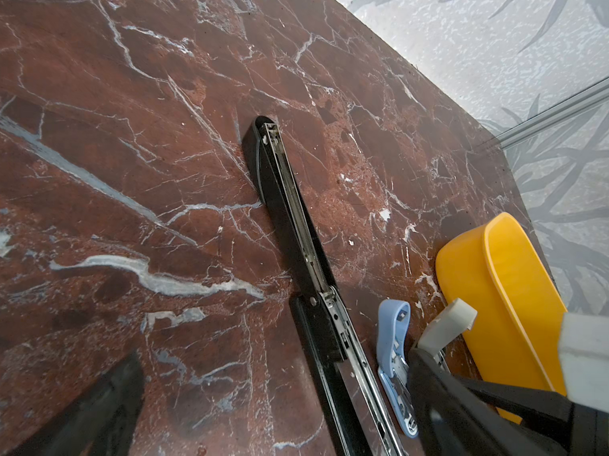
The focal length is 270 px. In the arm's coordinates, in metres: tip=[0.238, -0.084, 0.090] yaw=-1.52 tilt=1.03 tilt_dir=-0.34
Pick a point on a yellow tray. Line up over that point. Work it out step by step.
Yellow tray: pixel (490, 270)
Where the gripper would land: (195, 364)
Error right in the picture ≈ 0.269 m
Error up in the picture ≈ 0.072 m
Picture right, in the arm's axes = (cos(yaw), sin(yaw)) = (cos(-1.52), sin(-1.52)) = (0.051, -0.999)
Picture up, in the arm's axes = (-sin(yaw), cos(yaw)) = (0.999, 0.051)
Move = error right × picture right + error up × picture up = 0.269 × (0.051, -0.999) + 0.072 × (0.999, 0.051) = (0.086, -0.265) m
Target = tip + move = (0.238, -0.084) + (0.086, -0.265) = (0.324, -0.349) m
Length of the move = √(0.086² + (-0.265)²) = 0.279 m
Lined up already (within 0.02 m)? 0.279 ≥ 0.02, so no
